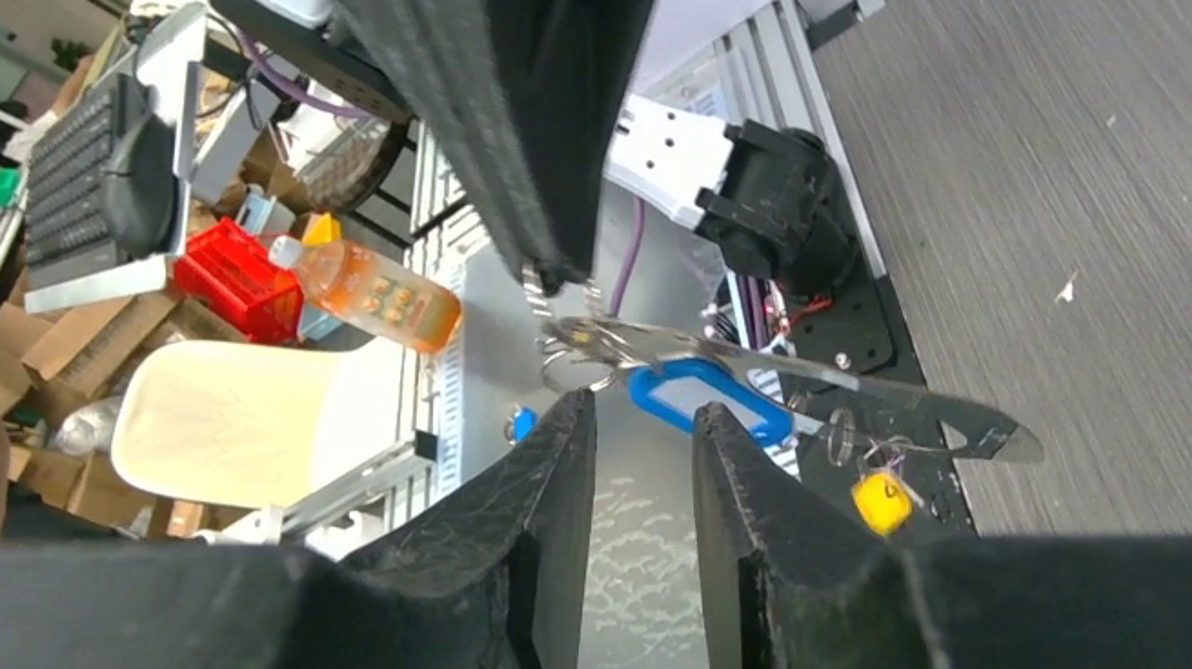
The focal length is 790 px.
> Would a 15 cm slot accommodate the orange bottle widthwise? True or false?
true
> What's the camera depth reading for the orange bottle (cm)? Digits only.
79.5
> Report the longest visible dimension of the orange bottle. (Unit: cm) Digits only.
20.4
